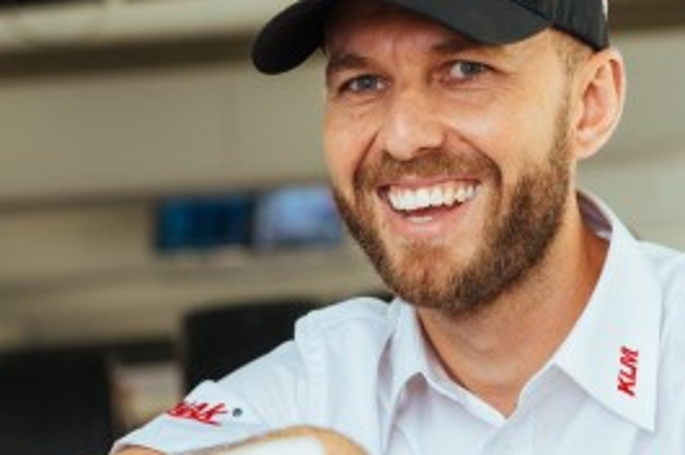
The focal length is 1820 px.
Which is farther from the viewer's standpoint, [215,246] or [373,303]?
[215,246]

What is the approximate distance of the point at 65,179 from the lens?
9.79 metres

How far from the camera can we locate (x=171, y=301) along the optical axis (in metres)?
16.2

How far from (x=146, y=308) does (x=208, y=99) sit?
7.10 m

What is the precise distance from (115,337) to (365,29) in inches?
614

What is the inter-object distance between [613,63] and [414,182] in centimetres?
27

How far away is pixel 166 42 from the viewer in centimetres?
978

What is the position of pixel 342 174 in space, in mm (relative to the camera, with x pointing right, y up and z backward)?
(0, 48, -1651)

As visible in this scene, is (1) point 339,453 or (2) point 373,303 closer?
(1) point 339,453

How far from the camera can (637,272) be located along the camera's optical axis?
5.30 feet

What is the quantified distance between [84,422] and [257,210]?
8222 mm

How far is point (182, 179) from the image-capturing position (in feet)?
31.7

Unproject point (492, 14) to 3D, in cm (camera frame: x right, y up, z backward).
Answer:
(12, 17, -147)

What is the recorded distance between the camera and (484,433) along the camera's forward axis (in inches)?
64.0

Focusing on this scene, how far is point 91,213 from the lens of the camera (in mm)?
13191

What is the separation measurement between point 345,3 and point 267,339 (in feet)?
4.10

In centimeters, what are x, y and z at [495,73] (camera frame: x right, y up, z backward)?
(13, 13, -157)

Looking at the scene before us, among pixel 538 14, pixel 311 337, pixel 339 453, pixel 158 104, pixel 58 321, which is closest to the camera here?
pixel 339 453

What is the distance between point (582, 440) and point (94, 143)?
27.6ft

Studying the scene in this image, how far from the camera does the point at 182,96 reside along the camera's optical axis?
9.71m

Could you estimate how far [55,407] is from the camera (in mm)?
4344

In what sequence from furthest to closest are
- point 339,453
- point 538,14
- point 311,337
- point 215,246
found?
point 215,246, point 311,337, point 538,14, point 339,453

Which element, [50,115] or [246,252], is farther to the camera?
[246,252]
